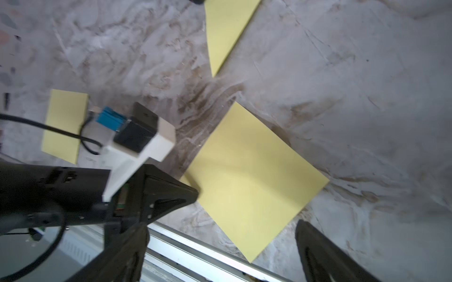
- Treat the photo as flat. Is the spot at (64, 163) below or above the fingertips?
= above
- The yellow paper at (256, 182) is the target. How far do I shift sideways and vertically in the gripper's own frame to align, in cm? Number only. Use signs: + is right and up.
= 4.3, -5.4
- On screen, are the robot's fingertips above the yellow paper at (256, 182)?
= no
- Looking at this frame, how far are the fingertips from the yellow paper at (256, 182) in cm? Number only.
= 12.4
